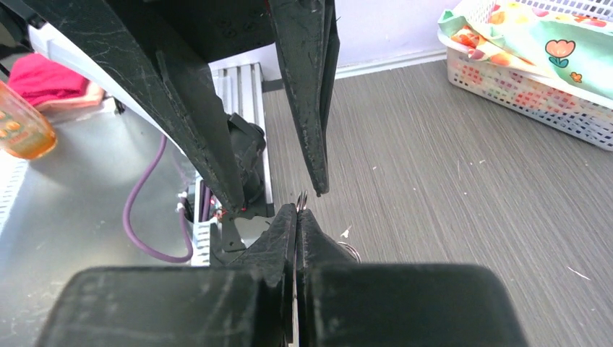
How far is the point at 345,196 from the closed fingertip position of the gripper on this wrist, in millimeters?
340

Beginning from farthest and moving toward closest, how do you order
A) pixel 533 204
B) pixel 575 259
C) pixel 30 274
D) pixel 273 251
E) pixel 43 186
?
pixel 43 186
pixel 30 274
pixel 533 204
pixel 575 259
pixel 273 251

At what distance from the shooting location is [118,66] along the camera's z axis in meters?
0.101

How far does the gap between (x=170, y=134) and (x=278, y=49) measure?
5.2cm

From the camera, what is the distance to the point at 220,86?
64.5cm

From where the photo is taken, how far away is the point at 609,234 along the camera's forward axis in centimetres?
40.7

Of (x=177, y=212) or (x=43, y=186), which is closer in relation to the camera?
(x=177, y=212)

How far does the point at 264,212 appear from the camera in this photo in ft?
1.563

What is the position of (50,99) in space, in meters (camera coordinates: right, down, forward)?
(-0.516, -0.160, 0.633)

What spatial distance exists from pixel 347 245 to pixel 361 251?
2.2cm

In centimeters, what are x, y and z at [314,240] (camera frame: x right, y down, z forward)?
(0.4, 2.0, 10.0)

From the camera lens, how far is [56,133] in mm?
628

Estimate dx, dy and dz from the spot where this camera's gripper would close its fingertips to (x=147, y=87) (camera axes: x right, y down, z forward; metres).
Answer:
(-0.050, -0.049, -0.043)

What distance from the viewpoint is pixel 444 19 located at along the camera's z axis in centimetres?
47.0

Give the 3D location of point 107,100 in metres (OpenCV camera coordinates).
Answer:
(-0.415, -0.164, 0.658)

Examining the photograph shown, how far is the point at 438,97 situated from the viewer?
56.3 cm

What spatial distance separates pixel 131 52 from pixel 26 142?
0.640m

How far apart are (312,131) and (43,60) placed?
2.851ft

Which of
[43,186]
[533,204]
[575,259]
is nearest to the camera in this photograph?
[575,259]

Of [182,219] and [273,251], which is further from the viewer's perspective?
[182,219]

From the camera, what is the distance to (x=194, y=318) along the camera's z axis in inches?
1.23

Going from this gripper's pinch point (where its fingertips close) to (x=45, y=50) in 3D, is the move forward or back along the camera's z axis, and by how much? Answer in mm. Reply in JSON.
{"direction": "forward", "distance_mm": 151}

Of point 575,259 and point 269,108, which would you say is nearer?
point 575,259

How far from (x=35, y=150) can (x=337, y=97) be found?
57.5cm

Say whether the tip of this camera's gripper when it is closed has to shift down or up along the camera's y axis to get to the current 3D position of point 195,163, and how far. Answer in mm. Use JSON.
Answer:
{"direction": "up", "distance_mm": 24}

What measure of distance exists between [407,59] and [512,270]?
17.09 inches

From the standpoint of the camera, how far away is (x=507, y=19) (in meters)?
0.566
